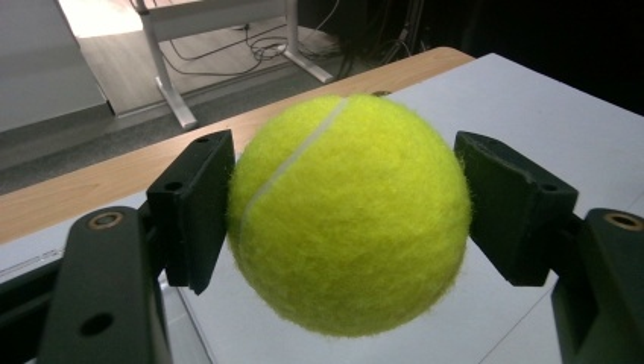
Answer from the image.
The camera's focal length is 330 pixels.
- farther from camera (point (546, 131) vs point (233, 331)): point (546, 131)
- depth gap point (505, 78) vs point (421, 258) (m): 0.454
- point (88, 88) depth estimate (m): 1.478
- viewer distance to point (15, 79) (m): 1.314
- point (175, 25) distance to camera (m): 1.544
- 3D distance between point (233, 331) and point (175, 25) (m): 1.681
- true distance point (546, 131) to point (15, 79) (m): 1.794
